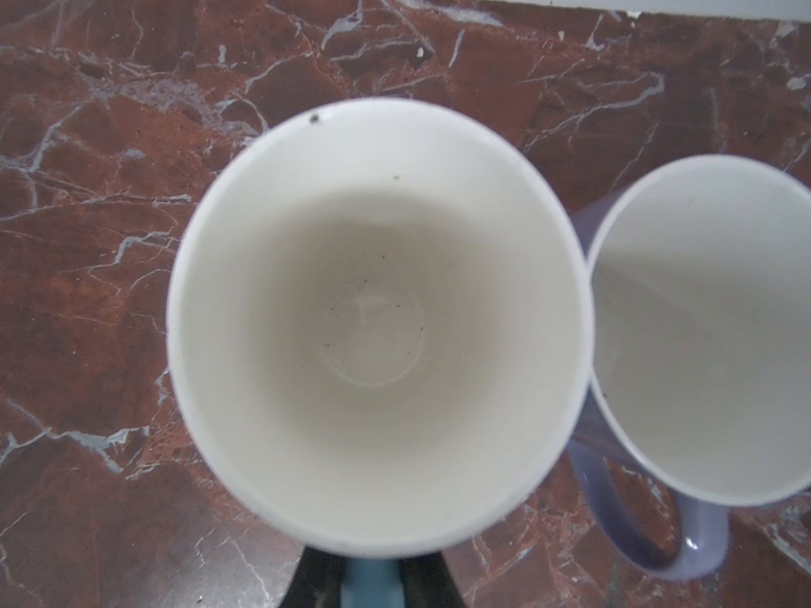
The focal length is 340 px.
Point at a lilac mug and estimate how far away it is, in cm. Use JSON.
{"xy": [725, 402], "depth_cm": 11.6}
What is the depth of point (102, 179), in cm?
16.8
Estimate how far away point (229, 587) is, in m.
0.160
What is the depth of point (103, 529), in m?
0.158
